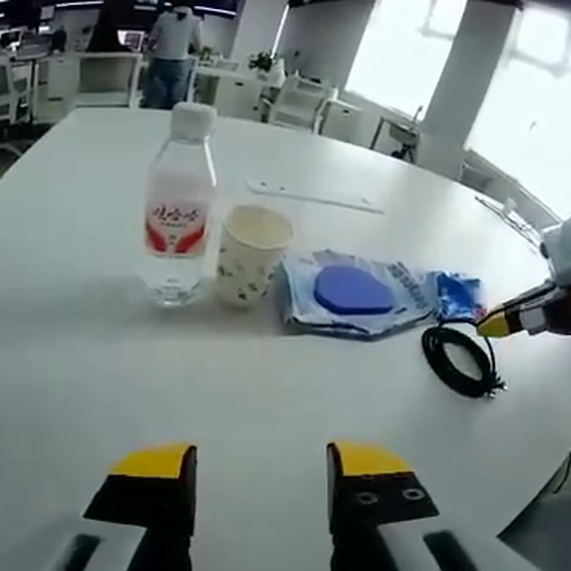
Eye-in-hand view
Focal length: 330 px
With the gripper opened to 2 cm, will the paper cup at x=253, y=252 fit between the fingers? No.
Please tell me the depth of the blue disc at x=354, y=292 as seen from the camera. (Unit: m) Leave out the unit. 0.36
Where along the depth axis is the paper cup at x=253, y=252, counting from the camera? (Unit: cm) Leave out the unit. 26
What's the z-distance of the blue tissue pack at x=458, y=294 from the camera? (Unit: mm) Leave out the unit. 415
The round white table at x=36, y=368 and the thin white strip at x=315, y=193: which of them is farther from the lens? thin white strip
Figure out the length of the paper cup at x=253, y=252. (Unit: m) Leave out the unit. 0.10
